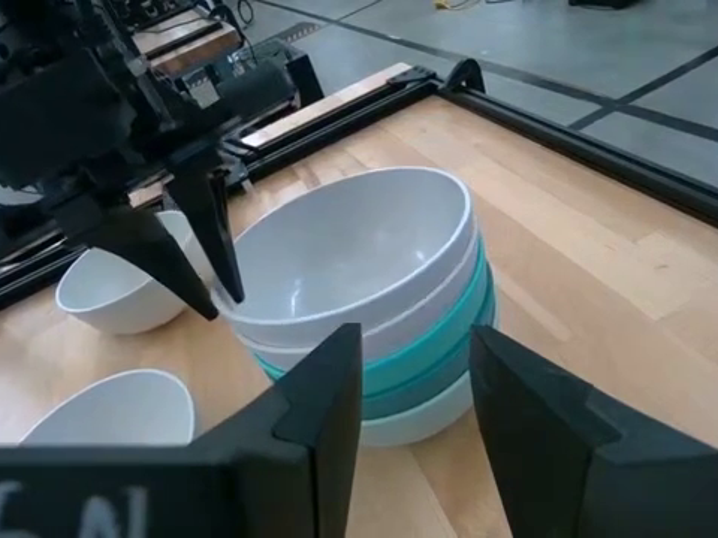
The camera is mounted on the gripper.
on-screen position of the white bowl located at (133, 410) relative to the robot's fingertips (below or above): below
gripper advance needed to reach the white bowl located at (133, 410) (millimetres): 198
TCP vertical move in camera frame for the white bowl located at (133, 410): down
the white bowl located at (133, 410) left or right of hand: left
